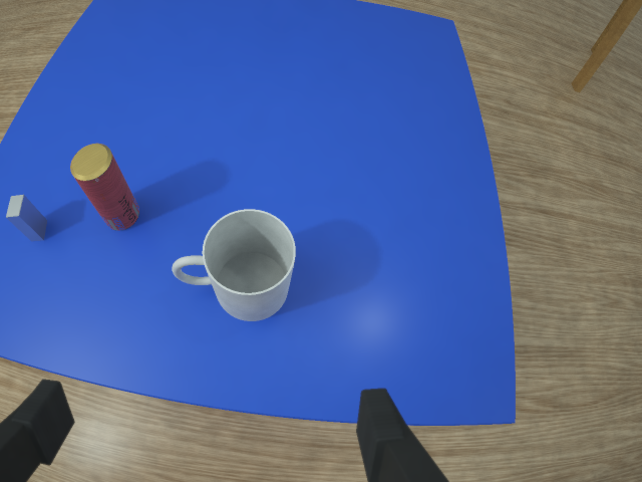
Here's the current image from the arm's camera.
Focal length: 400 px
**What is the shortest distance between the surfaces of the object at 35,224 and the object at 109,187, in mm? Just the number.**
97

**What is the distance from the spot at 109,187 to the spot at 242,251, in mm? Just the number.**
184

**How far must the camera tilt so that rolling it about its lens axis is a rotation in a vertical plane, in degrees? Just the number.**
64

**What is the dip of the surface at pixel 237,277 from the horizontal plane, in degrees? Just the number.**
0

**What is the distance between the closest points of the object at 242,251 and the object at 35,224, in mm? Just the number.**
229

